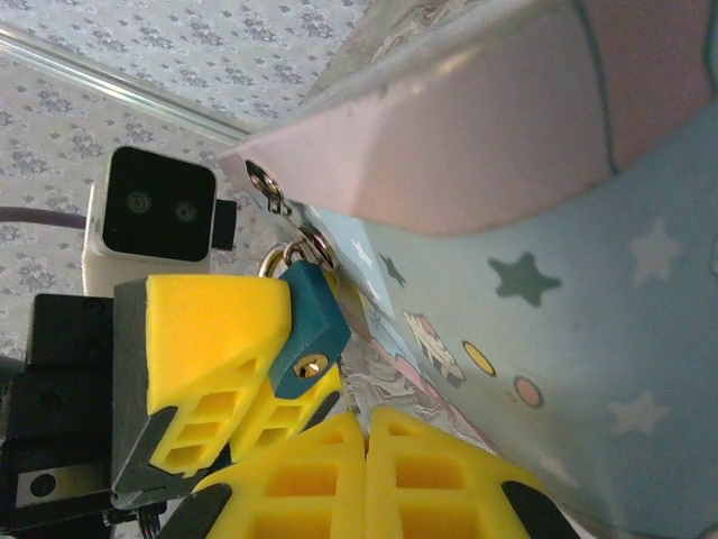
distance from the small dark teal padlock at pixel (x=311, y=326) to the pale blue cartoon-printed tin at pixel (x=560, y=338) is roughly 5.5 centimeters
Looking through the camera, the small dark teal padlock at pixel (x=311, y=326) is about 9.7 centimeters away.
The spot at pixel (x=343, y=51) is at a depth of 56.7 centimeters.
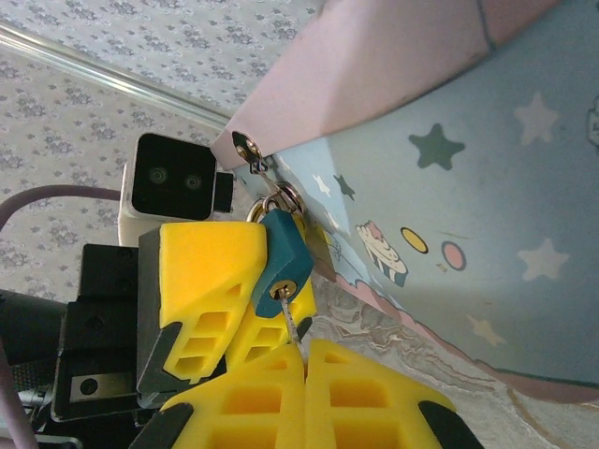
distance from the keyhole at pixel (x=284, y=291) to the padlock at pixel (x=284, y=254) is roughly 1.2 centimeters
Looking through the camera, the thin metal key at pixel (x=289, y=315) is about 10.6 centimeters away.
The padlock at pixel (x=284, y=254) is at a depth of 10.3 centimeters.
